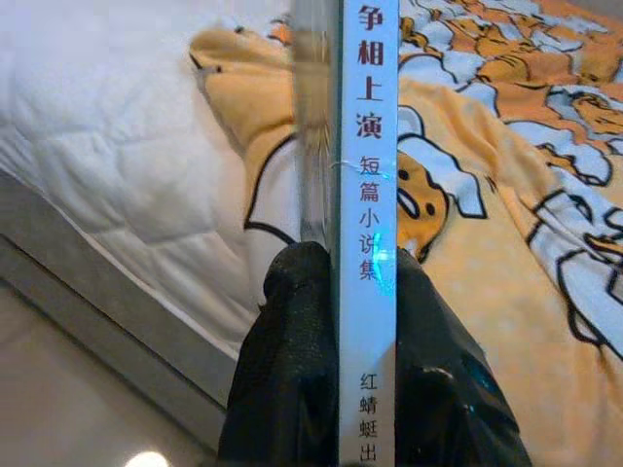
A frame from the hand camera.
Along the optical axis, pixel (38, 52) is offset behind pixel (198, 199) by 9.5 cm.
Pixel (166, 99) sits 43.1 cm from the camera.
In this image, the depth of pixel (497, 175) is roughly 40.3 cm.
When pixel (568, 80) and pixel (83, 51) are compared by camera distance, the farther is pixel (568, 80).
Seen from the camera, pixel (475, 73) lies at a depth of 59.7 cm.
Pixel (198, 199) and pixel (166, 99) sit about 14.2 cm from each other.
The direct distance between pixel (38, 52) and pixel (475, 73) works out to 57.6 cm.
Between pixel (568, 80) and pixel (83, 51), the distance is 73.2 cm.
